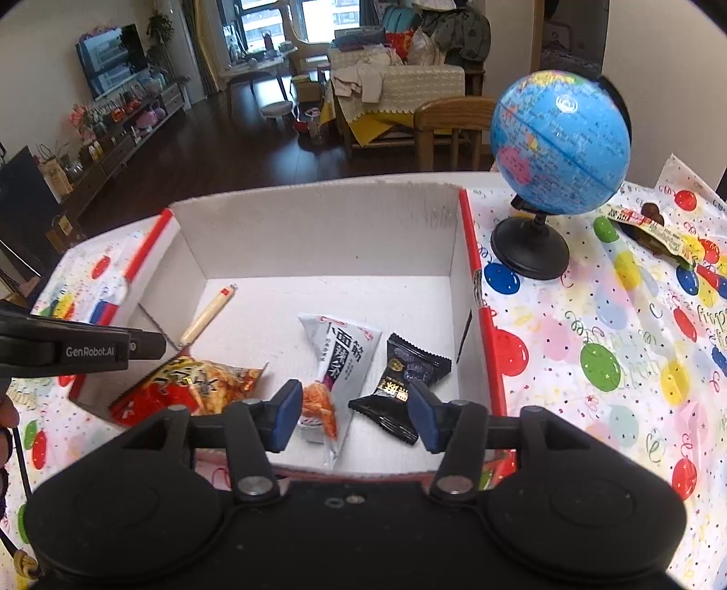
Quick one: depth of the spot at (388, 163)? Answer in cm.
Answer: 189.1 centimetres
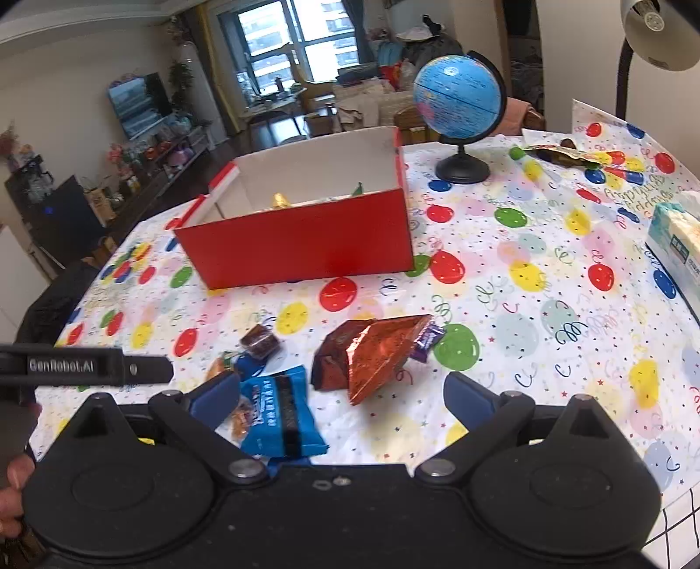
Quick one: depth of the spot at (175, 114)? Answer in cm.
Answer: 351.5 centimetres
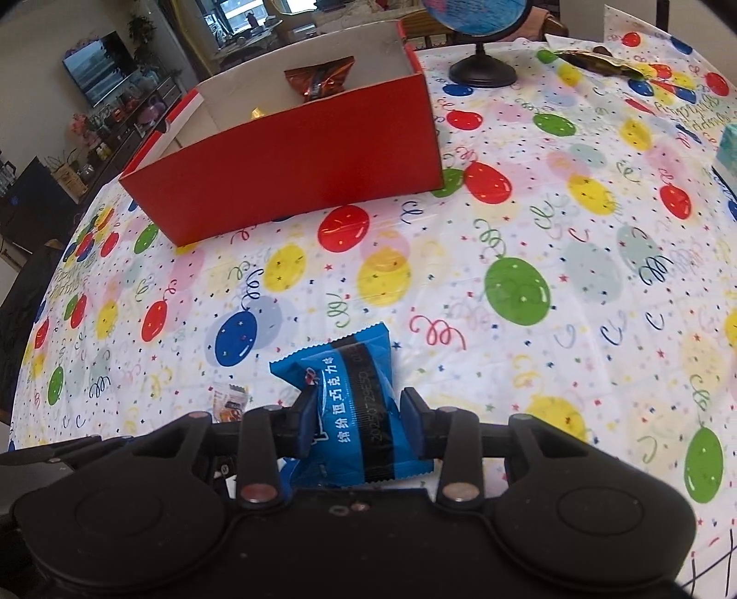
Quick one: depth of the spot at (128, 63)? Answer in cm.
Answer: 252.0 centimetres
